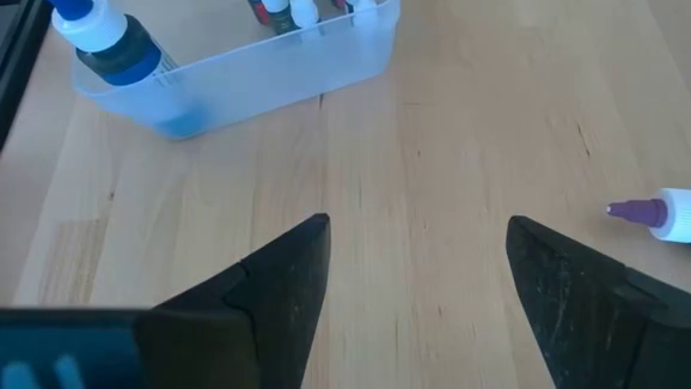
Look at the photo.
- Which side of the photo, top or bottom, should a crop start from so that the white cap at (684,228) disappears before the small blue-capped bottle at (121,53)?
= bottom
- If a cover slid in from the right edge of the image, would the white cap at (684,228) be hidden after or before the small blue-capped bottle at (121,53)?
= before
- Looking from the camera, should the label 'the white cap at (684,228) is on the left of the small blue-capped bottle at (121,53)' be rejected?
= yes
